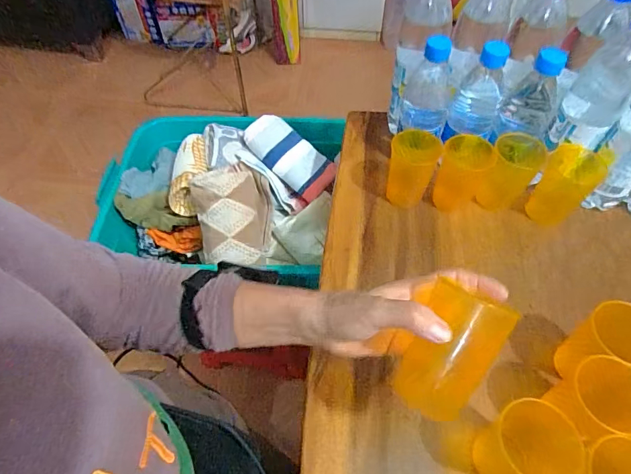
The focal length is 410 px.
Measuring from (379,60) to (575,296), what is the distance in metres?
1.966

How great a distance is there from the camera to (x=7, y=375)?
0.221 m

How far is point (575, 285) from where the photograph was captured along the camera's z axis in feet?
1.640

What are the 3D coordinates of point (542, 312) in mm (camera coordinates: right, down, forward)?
(264, 88, 480)

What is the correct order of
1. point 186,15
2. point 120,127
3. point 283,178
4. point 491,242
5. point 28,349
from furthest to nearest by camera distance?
point 186,15
point 120,127
point 283,178
point 491,242
point 28,349

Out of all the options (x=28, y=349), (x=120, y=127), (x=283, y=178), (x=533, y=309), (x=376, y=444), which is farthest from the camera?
(x=120, y=127)

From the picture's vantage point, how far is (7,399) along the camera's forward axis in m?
0.217

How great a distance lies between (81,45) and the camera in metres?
2.072

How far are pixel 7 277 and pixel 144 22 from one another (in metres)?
2.194

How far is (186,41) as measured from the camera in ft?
6.656

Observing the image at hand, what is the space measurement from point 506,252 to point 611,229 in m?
0.152

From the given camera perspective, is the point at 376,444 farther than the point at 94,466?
Yes

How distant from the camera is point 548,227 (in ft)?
1.802

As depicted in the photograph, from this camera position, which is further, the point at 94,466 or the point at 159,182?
the point at 159,182

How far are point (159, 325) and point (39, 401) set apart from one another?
6.56 inches

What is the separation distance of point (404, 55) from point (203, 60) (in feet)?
5.560

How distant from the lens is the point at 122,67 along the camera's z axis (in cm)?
201.5

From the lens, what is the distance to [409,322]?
0.934ft

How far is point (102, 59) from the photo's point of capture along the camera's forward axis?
2.009 m

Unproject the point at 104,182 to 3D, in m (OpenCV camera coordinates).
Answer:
(-0.402, -0.103, 0.787)

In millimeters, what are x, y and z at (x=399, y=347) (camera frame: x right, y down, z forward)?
(71, 93, 350)

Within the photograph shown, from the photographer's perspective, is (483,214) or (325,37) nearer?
(483,214)

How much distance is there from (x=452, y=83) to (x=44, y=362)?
21.49 inches
